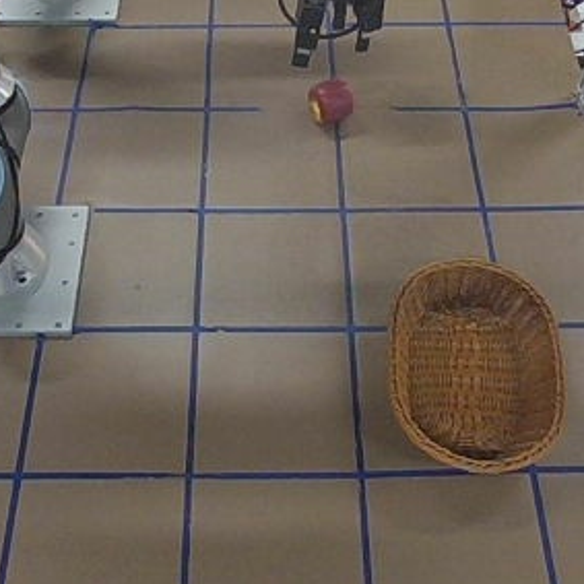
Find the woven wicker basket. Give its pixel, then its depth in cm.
(477, 366), 112.6 cm
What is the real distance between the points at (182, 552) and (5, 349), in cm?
42.7
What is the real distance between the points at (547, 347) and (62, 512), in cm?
72.1
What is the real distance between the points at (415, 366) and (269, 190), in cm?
42.2
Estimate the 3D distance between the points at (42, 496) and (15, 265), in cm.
35.8
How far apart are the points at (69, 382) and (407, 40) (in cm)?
96.3
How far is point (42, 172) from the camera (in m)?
1.347
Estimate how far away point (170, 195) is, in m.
1.318
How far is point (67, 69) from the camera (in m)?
1.479
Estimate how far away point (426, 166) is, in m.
1.348
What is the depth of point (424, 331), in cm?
115.9
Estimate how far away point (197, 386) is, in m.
1.130
